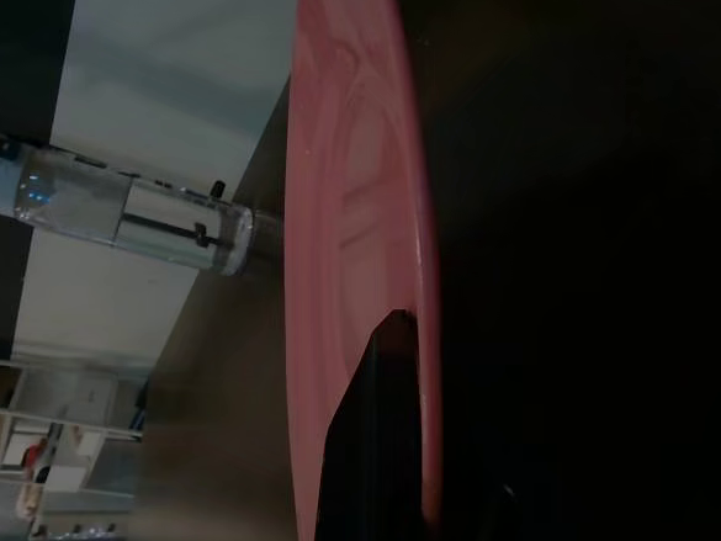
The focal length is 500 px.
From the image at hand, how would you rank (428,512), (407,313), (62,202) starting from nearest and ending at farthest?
(428,512)
(407,313)
(62,202)

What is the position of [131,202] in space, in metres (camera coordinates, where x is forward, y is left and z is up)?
(0.522, 0.240, 0.071)

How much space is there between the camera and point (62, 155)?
507 millimetres

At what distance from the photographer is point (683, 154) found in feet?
0.399

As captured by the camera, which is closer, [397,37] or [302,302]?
[397,37]

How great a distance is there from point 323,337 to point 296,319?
0.095 feet

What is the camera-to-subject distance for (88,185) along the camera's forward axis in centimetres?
50.5

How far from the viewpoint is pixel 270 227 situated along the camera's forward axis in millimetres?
543

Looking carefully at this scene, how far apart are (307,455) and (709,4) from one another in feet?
0.664

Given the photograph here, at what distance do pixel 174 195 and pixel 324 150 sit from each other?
1.347ft

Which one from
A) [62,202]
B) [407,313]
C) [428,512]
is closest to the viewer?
[428,512]

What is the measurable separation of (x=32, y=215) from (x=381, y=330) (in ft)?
1.698

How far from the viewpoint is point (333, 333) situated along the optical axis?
198mm

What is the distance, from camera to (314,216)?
0.208 metres

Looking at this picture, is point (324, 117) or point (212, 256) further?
point (212, 256)

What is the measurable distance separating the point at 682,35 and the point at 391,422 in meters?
0.133

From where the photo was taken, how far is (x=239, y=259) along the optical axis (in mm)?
571

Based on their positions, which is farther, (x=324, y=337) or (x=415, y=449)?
(x=324, y=337)

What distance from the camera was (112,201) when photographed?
514 millimetres

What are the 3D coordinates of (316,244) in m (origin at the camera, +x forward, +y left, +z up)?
(0.211, 0.019, 0.011)

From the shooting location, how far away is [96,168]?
0.522 meters

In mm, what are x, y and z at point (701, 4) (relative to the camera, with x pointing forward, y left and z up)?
(131, -91, 71)

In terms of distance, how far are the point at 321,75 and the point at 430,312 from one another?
131 mm
